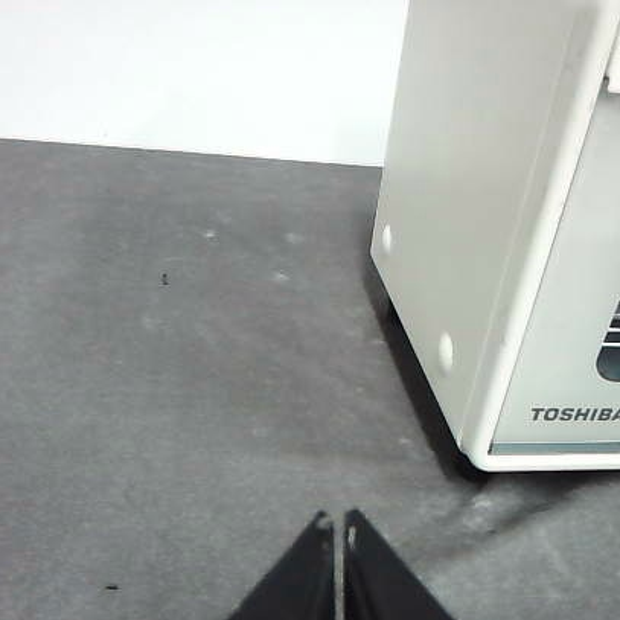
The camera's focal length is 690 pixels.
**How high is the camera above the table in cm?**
20.8 cm.

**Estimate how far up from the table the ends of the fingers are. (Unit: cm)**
11.7 cm.

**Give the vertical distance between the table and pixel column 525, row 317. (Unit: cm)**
9.7 cm.

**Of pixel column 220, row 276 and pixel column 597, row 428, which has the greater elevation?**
Pixel column 597, row 428.

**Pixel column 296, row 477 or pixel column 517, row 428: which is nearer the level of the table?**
Pixel column 296, row 477.

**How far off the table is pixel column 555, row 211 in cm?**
13.7 cm.

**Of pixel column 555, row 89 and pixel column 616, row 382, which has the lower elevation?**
Pixel column 616, row 382.

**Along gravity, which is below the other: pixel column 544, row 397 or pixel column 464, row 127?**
Pixel column 544, row 397.

